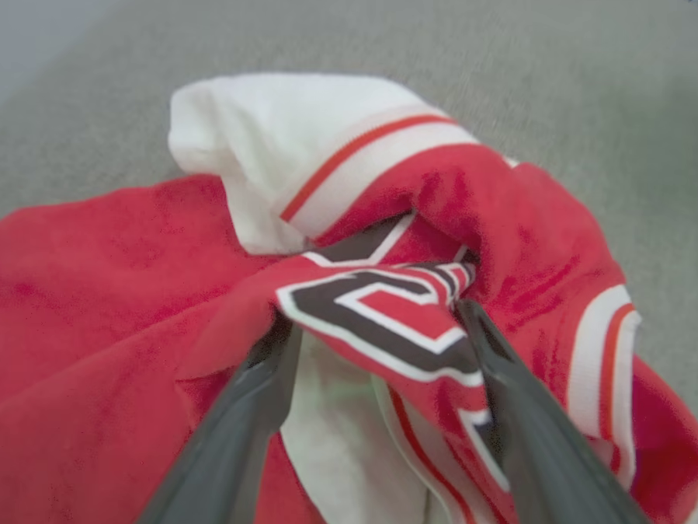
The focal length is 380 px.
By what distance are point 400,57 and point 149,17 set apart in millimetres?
166

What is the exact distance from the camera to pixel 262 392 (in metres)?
0.078

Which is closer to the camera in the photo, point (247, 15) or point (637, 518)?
point (637, 518)

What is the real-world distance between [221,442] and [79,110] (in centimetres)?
22.4

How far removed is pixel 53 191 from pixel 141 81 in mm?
78

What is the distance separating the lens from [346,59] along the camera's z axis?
21.7cm

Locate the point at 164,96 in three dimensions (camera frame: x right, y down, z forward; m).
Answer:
(-0.101, -0.090, 0.215)

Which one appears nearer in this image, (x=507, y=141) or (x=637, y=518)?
(x=637, y=518)

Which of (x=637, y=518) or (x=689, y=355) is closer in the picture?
(x=637, y=518)

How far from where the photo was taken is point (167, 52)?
232mm

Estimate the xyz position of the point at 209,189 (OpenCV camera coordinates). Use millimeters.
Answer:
(-60, -31, 171)

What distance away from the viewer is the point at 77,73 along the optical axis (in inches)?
9.04

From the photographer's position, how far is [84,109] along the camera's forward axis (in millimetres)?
216

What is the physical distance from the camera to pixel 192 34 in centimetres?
23.8

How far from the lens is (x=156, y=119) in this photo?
20.8 cm

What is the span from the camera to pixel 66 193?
19.1cm

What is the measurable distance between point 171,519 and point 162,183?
16.0cm
